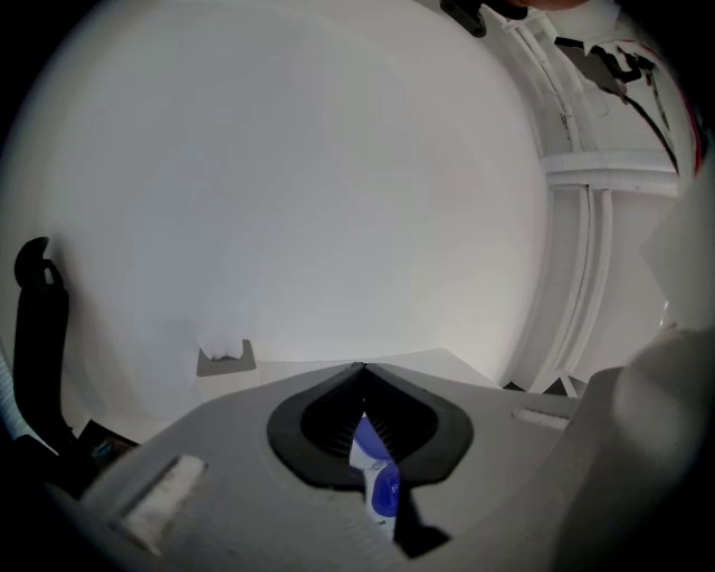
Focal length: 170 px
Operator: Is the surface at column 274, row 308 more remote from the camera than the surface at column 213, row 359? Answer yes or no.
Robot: Yes
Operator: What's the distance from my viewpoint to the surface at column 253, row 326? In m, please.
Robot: 0.357
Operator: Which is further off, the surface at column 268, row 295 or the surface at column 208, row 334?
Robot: surface at column 268, row 295
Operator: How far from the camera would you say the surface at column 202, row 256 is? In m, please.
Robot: 0.282
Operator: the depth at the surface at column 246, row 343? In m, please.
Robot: 0.336
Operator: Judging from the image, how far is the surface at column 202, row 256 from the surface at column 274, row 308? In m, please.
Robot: 0.198
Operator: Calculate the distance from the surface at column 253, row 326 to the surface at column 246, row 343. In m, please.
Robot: 0.042
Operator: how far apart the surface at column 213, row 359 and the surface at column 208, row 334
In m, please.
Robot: 0.056
